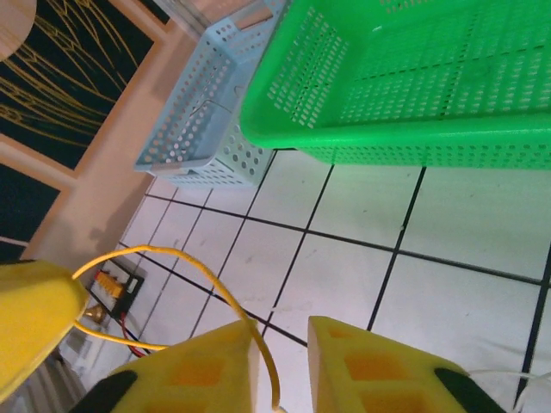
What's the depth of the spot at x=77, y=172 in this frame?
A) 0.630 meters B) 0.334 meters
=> A) 0.630 meters
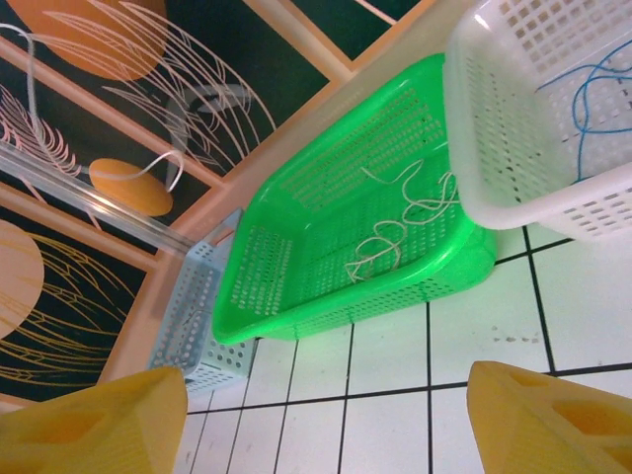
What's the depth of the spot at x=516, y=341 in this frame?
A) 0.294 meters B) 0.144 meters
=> A) 0.294 meters
